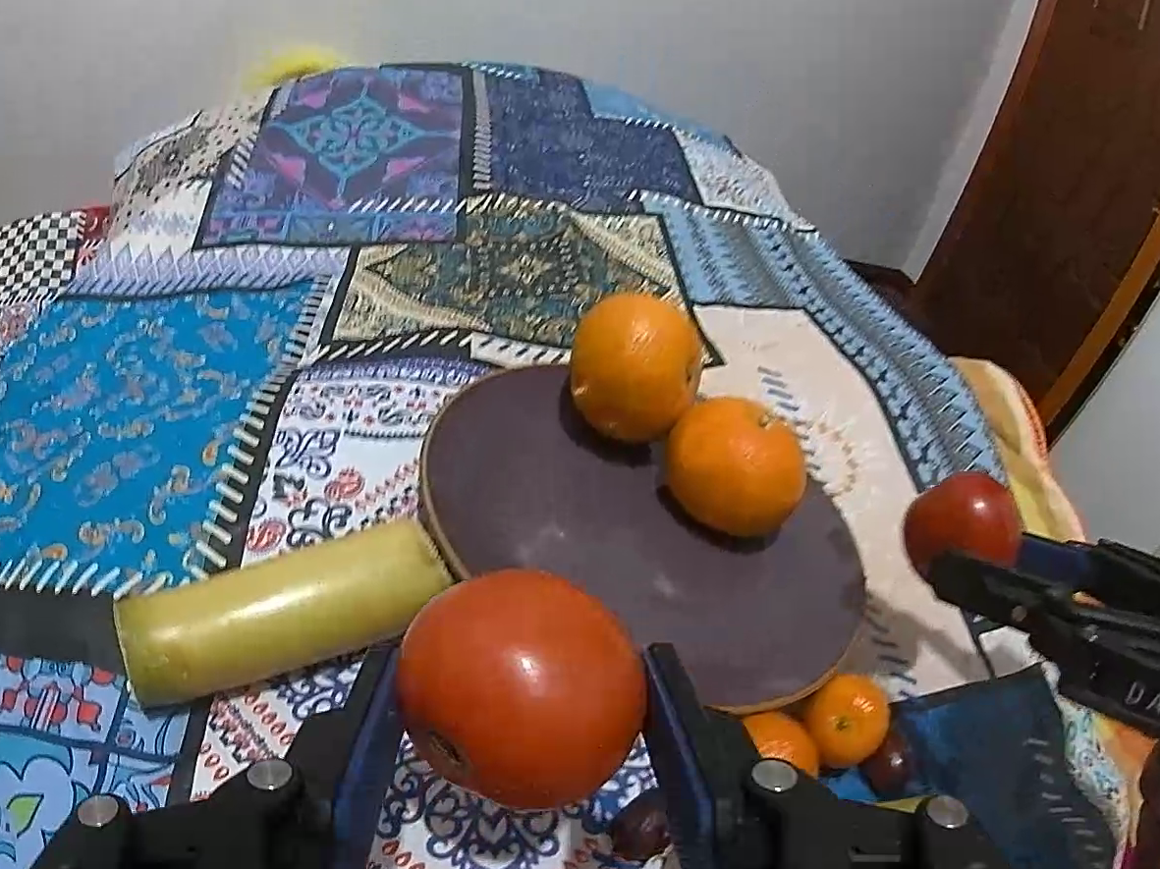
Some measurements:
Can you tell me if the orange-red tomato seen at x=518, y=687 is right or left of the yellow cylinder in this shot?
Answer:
right
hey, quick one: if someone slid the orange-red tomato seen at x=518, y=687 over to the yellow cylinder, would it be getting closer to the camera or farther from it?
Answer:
farther
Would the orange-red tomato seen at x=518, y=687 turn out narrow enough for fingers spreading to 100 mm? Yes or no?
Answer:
yes
